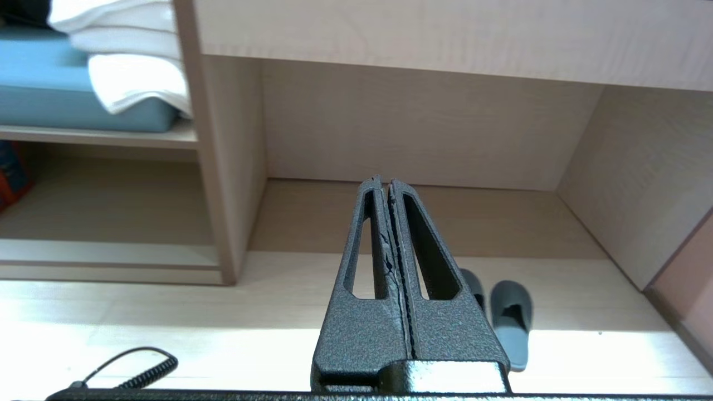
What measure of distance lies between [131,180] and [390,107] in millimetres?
880

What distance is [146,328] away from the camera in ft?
2.746

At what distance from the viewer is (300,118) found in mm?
1234

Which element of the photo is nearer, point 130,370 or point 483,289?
point 130,370

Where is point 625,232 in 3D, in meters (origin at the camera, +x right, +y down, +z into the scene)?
(0.829, 0.099, 1.106)

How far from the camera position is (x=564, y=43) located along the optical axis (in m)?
0.627

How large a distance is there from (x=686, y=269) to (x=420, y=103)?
2.864 ft

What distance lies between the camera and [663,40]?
2.068 feet

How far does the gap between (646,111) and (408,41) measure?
87.5 centimetres

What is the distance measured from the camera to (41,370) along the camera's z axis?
0.741 meters

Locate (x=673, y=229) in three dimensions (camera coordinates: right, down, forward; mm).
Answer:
(843, 78, 953)

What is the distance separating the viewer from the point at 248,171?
1017mm

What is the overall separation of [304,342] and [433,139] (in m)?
0.818

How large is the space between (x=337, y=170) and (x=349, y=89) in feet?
1.008

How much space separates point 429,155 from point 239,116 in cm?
70.9

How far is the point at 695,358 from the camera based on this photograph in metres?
0.889

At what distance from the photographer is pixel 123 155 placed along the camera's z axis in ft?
4.047

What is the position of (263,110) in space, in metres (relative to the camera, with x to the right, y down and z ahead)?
(-0.319, -0.301, 1.201)

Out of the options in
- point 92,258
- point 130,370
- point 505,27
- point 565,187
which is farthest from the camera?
point 565,187

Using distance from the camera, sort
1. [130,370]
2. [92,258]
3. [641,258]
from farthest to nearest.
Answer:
[641,258]
[92,258]
[130,370]

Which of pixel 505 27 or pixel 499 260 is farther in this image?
pixel 499 260

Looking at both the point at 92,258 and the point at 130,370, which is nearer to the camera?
the point at 130,370

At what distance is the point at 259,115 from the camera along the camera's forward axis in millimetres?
1141
